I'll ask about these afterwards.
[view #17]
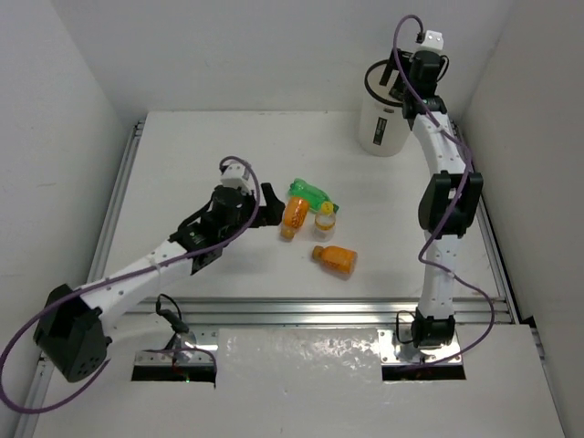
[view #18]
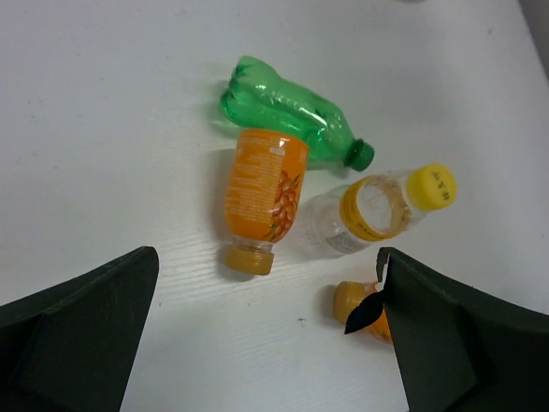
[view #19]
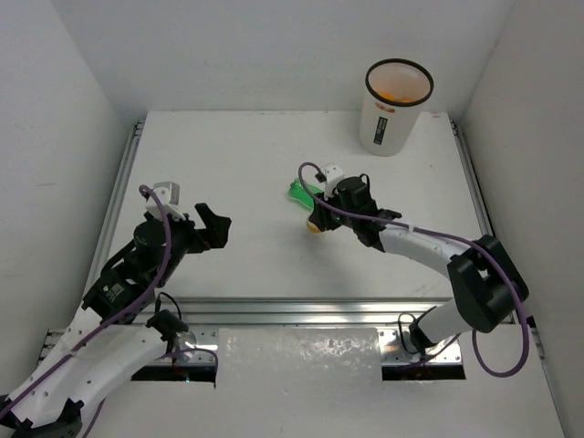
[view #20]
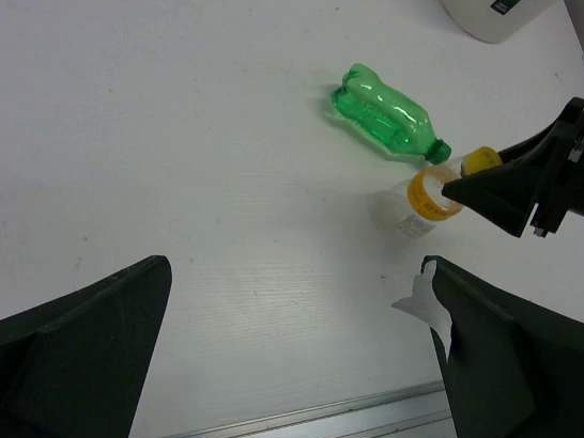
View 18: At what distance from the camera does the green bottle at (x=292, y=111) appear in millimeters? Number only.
332
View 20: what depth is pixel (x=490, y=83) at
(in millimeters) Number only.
613
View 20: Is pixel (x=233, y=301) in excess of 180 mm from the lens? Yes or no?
yes
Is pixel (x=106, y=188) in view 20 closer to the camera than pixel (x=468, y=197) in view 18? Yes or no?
yes
